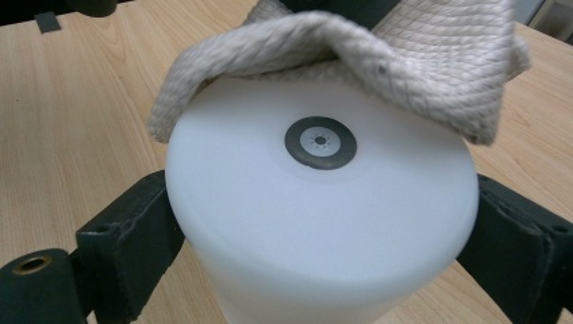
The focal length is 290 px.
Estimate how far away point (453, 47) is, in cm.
8.6
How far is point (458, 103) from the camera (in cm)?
8.0
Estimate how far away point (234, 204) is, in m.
0.063
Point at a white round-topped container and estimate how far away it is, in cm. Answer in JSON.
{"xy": [318, 208], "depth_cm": 6.3}
